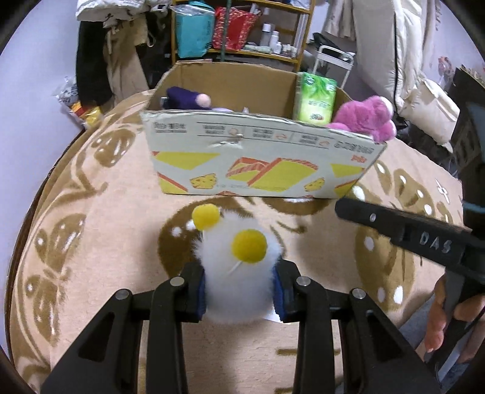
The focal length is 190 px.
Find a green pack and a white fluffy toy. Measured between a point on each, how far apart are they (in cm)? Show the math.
Green pack: pixel (315, 100), depth ~ 21.6 cm
White fluffy toy: pixel (236, 269), depth ~ 8.2 cm
Difference across the image ~ 19.6 cm
Depth difference = 21.6 - 8.2 = 13.4 cm
Total distance = sqrt(difference across the image**2 + depth difference**2) = sqrt(19.6**2 + 13.4**2) = 23.7 cm
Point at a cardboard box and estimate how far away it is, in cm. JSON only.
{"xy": [258, 163], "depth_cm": 17.4}
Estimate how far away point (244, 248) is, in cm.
8.0
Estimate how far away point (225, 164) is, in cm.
17.3
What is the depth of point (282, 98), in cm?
25.3
